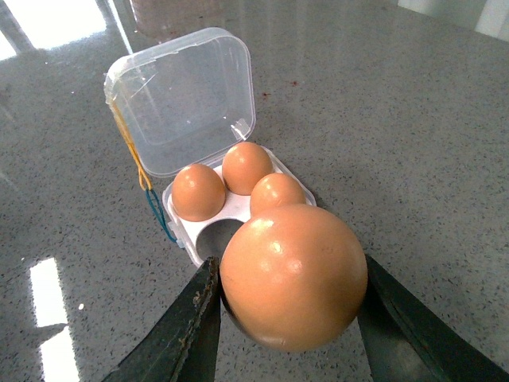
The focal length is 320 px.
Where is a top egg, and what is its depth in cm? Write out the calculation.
Position in the image: (246, 162)
Endpoints: (226, 185), (262, 148)
Span in pixels = √((262 - 226)² + (185 - 148)²) = 52 px
Actual span ≈ 4.1 cm
Distance from the camera = focal length · actual span / span in pixels = 320 · 4.1 / 52 = 25.2 cm
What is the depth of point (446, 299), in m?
0.21
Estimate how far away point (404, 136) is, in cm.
32.3
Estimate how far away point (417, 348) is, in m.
0.06
